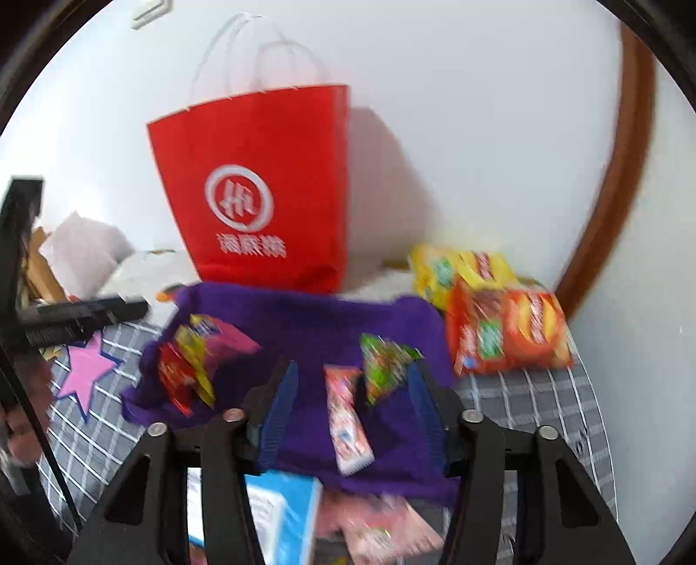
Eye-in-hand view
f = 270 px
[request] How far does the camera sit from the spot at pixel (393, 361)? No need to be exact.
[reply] 25 cm
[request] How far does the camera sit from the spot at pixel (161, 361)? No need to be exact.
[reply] 23 cm
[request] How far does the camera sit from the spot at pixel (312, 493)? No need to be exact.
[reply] 15 cm
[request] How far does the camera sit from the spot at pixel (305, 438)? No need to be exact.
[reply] 23 cm
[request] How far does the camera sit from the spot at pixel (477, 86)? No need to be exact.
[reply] 25 cm
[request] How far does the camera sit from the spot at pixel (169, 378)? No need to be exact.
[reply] 22 cm
